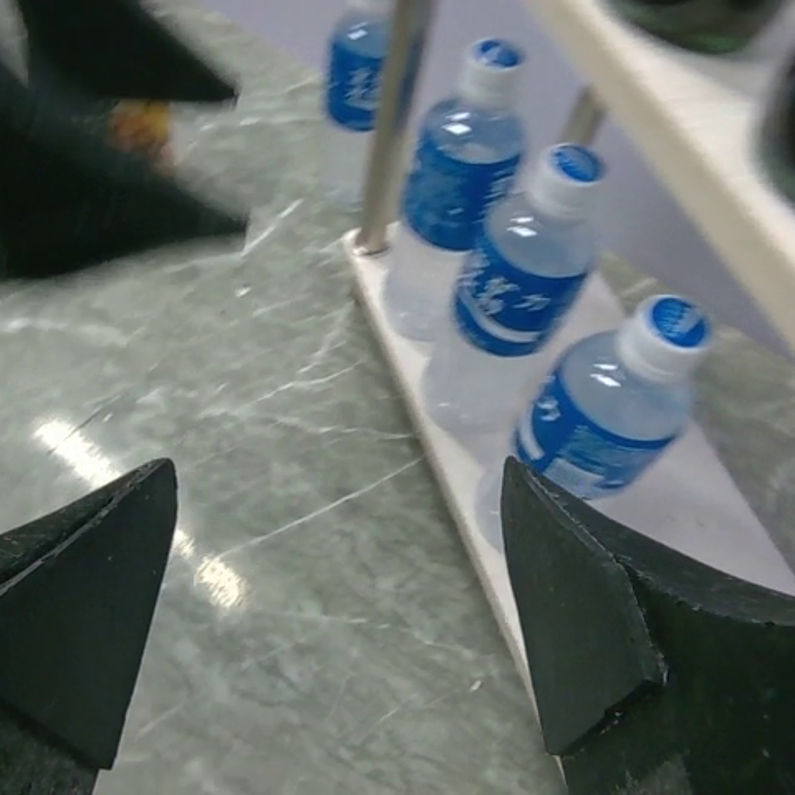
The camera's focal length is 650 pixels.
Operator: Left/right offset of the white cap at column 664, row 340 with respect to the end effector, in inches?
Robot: Right: 5 in
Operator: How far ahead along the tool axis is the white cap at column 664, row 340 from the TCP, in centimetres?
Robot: Roughly 9 cm
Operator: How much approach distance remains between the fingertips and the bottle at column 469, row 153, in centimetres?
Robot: Roughly 25 cm
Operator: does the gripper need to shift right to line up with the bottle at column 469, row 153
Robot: Yes
